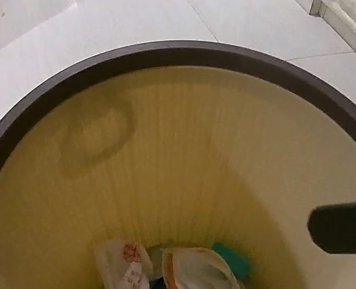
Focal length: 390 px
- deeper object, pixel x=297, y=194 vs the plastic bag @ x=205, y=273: The plastic bag @ x=205, y=273.
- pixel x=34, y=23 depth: 46 inches.
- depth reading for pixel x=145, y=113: 11 inches.
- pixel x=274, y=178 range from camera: 12 inches.
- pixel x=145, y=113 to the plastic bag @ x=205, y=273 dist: 6 inches.
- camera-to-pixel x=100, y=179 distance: 12 inches.
